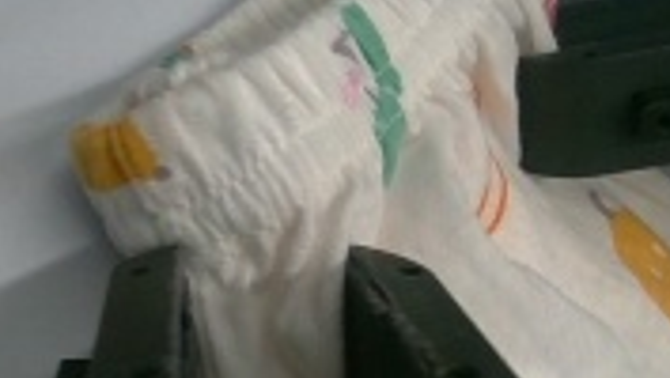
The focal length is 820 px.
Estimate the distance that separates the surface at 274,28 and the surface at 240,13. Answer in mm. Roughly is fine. Roughly 7 millimetres
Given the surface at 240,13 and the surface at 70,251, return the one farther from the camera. The surface at 240,13
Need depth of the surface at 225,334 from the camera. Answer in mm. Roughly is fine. Roughly 94 millimetres
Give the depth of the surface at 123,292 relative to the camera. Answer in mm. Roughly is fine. Roughly 87 millimetres
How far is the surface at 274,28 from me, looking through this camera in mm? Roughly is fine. Roughly 151 millimetres
